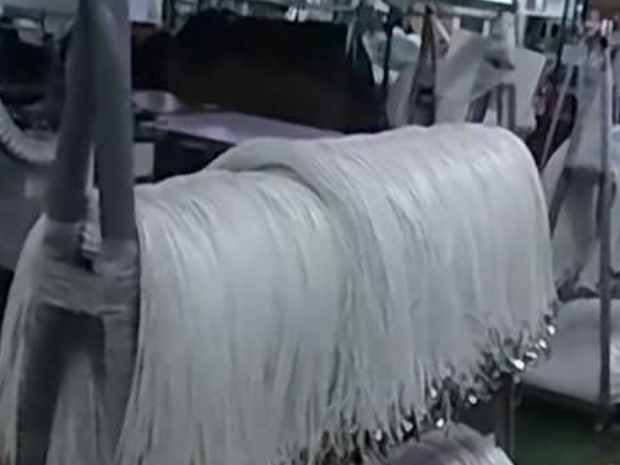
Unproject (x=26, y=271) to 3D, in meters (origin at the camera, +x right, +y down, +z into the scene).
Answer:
(-0.347, 0.049, 1.125)

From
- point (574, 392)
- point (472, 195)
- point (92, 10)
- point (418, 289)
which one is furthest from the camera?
point (574, 392)

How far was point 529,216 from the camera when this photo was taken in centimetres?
163.1

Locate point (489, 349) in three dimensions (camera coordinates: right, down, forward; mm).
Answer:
(298, 194, 1491)

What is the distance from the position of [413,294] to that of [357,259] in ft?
0.35

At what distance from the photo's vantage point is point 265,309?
1118mm

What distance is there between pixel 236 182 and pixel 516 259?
631 millimetres

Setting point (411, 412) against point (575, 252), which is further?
point (575, 252)

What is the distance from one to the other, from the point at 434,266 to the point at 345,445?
291 millimetres

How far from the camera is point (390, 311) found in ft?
4.11

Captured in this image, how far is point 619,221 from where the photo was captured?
2.48 metres

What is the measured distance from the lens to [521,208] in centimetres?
160.3

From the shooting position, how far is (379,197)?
50.99 inches

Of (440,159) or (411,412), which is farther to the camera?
(440,159)

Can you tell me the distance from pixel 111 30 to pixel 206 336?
1.167ft

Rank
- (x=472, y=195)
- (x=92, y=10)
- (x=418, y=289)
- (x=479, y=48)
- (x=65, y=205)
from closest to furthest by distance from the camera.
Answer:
(x=92, y=10), (x=65, y=205), (x=418, y=289), (x=472, y=195), (x=479, y=48)

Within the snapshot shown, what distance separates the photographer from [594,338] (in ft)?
8.48

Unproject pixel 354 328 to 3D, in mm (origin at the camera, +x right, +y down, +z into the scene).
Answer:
(61, 131, 1230)

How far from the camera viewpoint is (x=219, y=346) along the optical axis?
42.21 inches

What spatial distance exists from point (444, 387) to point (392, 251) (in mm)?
247

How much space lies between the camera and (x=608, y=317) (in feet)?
8.47

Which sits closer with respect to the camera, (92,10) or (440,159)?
(92,10)

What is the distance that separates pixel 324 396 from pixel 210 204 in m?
0.32
